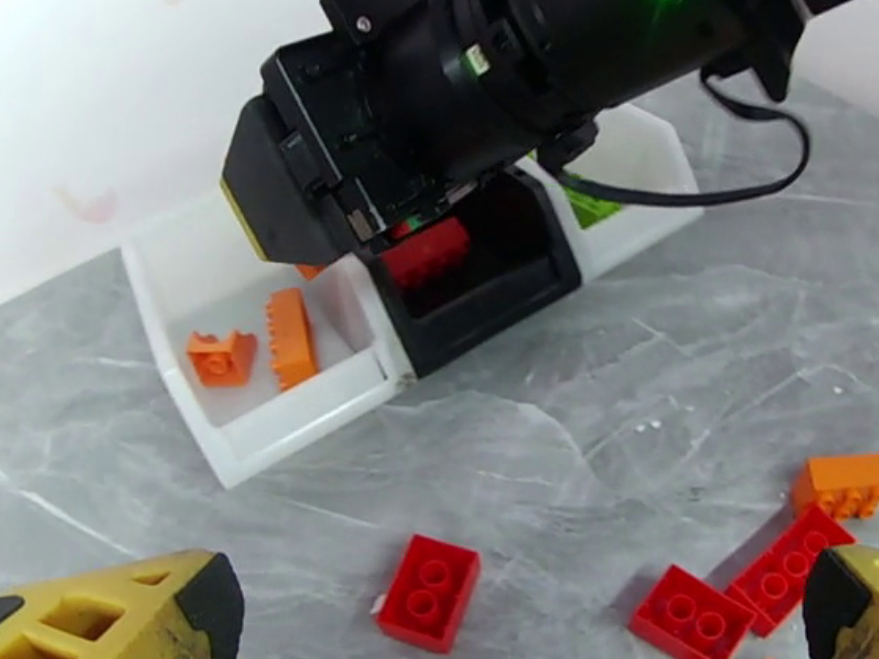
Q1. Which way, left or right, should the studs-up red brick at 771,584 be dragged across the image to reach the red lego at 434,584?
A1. left

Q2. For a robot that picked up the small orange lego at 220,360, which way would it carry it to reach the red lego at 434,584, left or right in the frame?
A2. right

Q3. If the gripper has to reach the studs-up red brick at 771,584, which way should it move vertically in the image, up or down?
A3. down

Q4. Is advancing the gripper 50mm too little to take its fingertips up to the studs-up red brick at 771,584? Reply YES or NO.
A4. YES

